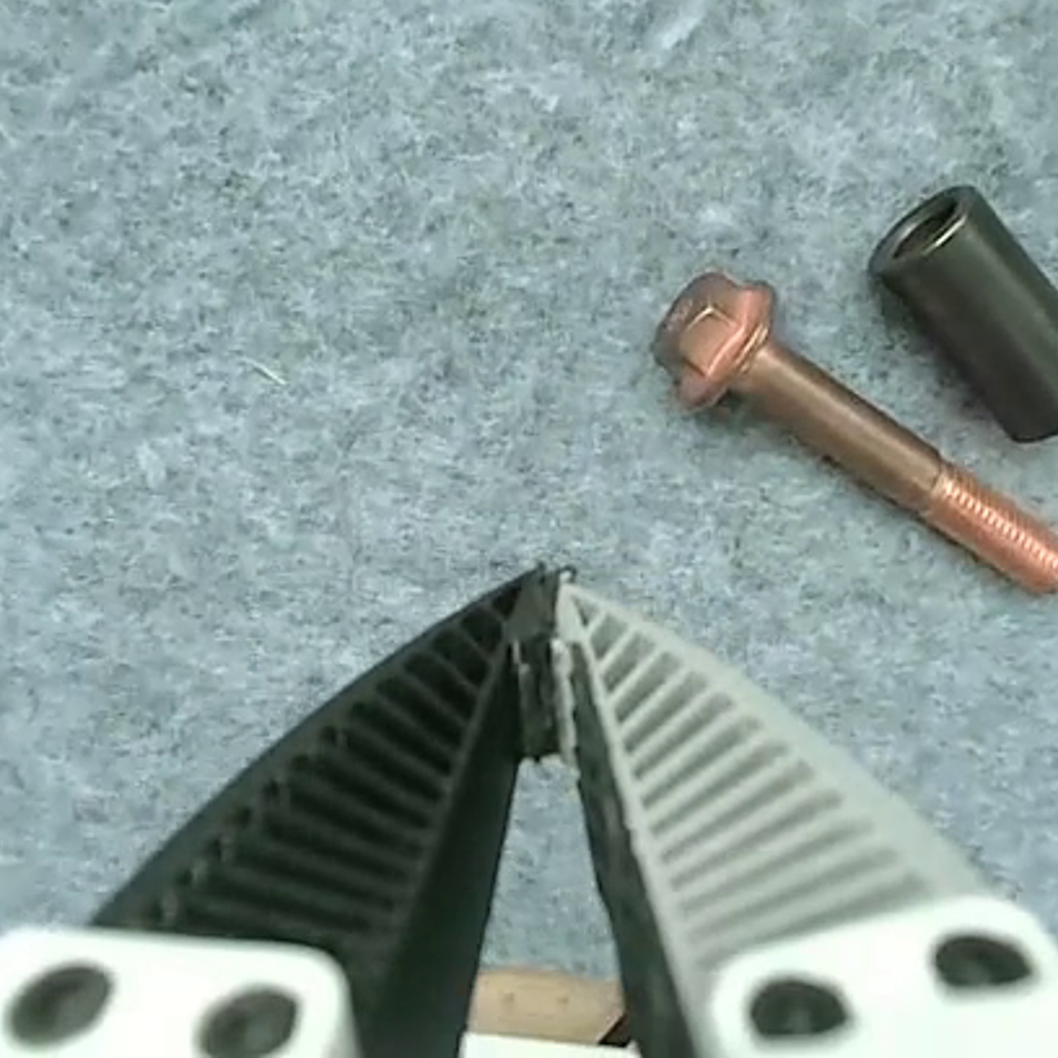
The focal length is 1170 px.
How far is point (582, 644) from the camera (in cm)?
12.0
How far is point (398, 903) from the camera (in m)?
0.085
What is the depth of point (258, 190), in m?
0.170
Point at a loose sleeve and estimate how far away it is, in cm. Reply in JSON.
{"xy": [991, 315], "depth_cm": 15.8}
